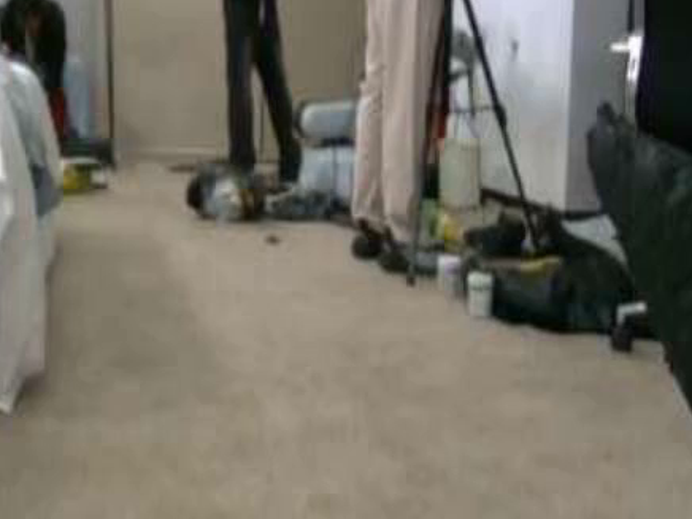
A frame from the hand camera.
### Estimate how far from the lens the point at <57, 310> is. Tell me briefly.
It's 2.20 meters away.

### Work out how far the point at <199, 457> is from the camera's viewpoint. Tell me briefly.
That's 1.47 meters.

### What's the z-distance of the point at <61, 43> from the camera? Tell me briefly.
5.05 meters.

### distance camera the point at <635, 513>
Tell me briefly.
The depth is 1.47 meters.

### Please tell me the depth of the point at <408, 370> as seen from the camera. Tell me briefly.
About 2.01 meters.

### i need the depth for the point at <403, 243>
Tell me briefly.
Somewhere near 2.95 meters.

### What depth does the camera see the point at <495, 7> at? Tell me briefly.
The point at <495, 7> sits about 4.58 meters away.

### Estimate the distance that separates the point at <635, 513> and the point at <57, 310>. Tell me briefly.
1.53 meters or so.

